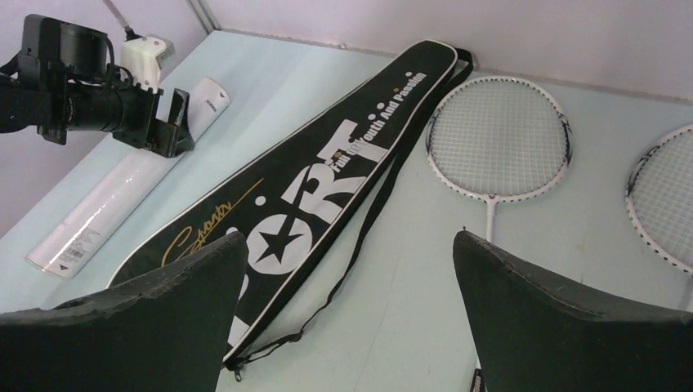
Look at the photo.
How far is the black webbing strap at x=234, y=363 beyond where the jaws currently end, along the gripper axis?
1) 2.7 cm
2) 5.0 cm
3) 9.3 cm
1

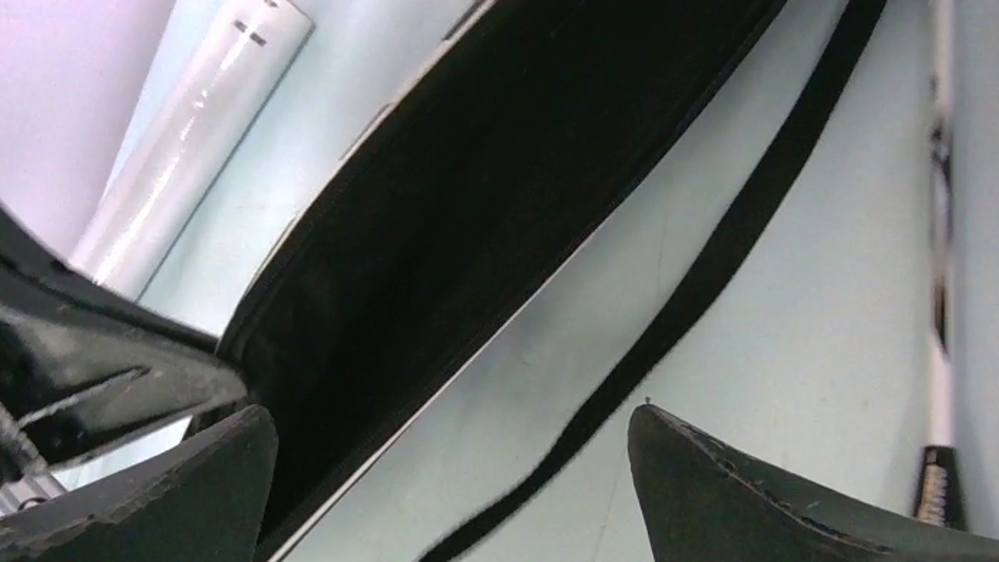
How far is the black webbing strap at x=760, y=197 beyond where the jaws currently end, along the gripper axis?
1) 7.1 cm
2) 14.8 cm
2

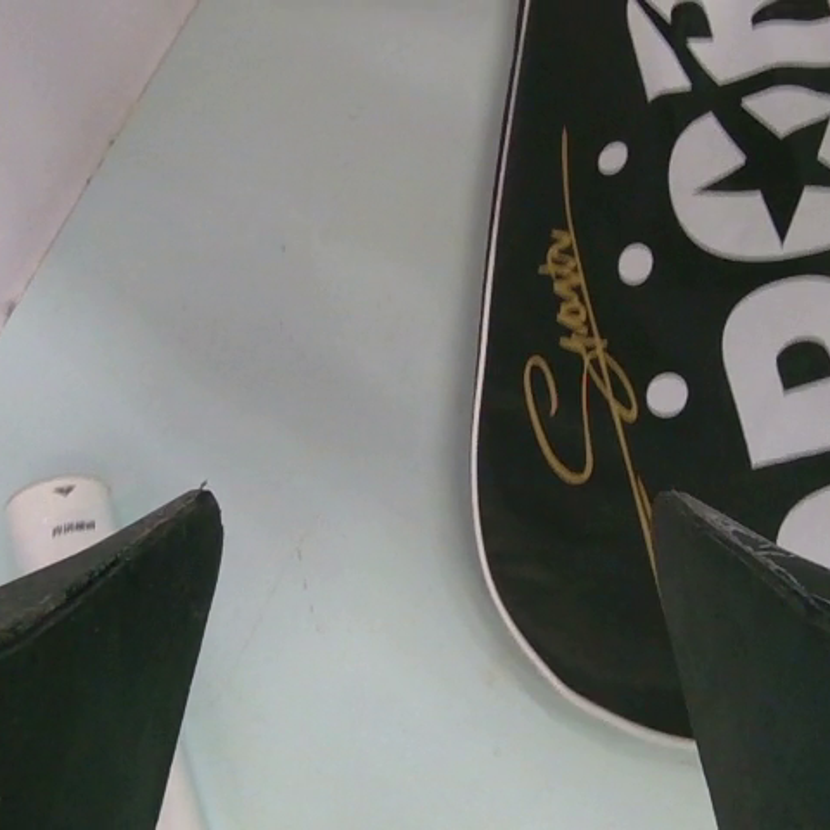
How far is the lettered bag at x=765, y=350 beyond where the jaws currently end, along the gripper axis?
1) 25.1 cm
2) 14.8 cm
2

